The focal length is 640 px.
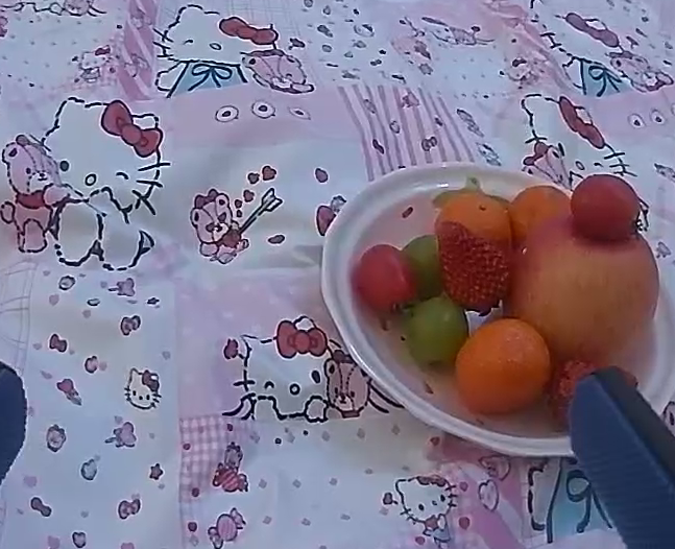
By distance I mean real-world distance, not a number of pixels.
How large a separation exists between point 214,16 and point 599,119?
0.316 meters

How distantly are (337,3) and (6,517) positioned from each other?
474mm

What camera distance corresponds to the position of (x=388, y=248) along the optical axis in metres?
0.321

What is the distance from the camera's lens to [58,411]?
0.246 metres

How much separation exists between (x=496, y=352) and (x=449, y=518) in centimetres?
7.5

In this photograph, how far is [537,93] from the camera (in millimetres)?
456

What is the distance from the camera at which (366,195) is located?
35.3 cm

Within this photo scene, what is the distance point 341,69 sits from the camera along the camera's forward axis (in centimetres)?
44.6

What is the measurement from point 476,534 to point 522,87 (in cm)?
34.6

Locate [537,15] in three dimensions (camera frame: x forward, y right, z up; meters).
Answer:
(0.535, 0.188, 0.232)

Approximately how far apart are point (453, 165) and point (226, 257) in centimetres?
14.9

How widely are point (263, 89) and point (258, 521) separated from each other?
0.270 metres

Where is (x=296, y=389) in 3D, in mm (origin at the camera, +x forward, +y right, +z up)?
(279, -17, -51)

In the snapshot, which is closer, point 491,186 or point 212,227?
point 212,227

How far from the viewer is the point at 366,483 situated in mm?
259

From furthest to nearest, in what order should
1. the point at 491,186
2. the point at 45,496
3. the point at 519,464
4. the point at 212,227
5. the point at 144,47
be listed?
the point at 144,47, the point at 491,186, the point at 212,227, the point at 519,464, the point at 45,496

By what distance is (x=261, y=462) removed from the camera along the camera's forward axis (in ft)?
0.869

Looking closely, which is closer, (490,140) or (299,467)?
(299,467)

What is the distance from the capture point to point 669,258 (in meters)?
0.370

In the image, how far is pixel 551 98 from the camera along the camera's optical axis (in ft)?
1.485

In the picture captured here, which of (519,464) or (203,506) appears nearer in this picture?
(203,506)

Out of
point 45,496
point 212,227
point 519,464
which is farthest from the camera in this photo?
point 212,227

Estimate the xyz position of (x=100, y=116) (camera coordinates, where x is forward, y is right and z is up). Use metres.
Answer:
(0.361, -0.143, 0.094)
